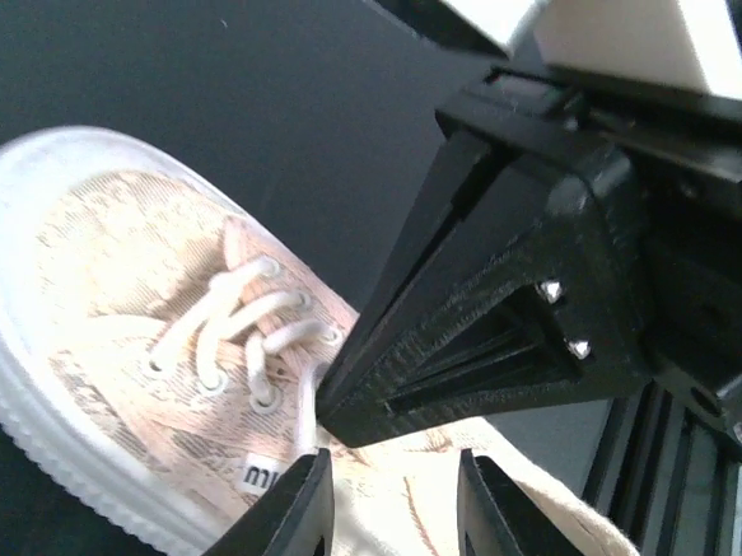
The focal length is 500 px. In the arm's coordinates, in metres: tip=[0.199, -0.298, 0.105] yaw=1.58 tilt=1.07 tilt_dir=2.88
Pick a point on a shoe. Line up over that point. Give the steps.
Shoe: at (163, 337)
Where the gripper would land: (266, 543)
Offset right in the image: about -0.049 m
Offset up in the image: about 0.043 m
Image right, in the arm's axes = (cos(yaw), sin(yaw)) = (cos(1.58), sin(1.58)) = (-0.009, 1.000)
Image up, in the arm's axes = (-sin(yaw), cos(yaw)) = (-1.000, -0.009)
Move = offset right * image right + offset up * image up = -0.049 * (-0.009, 1.000) + 0.043 * (-1.000, -0.009) = (-0.043, -0.049) m
New position = tip + move = (0.199, -0.298) + (-0.043, -0.049) = (0.156, -0.347) m
Length of the move = sqrt((-0.043)^2 + (-0.049)^2) = 0.065 m
Lined up before the move (within 0.02 m)? 0.065 >= 0.02, so no
